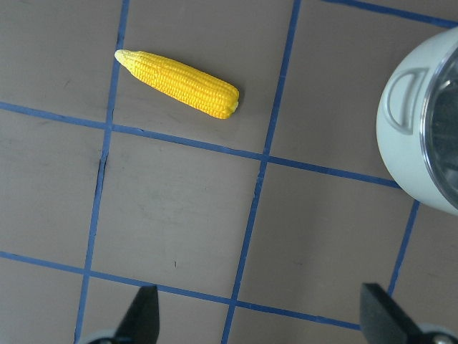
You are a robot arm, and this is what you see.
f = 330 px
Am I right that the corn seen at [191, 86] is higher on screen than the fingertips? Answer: Yes
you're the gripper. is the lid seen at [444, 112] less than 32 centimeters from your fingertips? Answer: No
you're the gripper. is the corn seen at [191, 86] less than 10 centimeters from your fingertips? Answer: No
